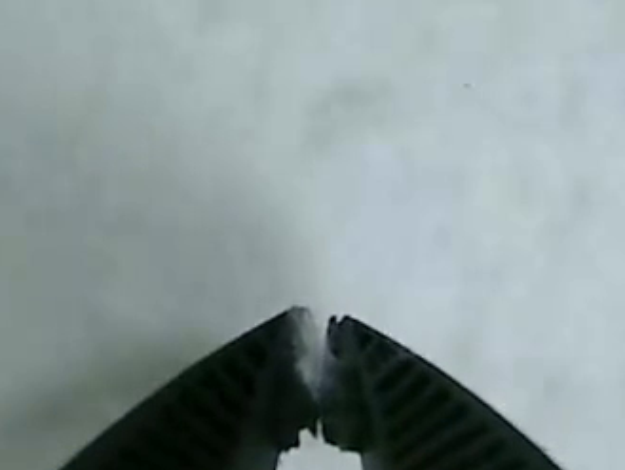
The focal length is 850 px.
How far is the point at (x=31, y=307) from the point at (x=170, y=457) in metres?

0.056m

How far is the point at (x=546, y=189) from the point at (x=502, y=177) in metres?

0.010m

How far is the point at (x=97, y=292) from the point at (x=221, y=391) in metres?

0.044m

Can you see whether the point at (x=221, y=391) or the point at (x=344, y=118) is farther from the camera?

the point at (x=344, y=118)

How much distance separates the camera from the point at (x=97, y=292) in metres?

0.153m

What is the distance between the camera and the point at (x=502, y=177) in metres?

0.167m

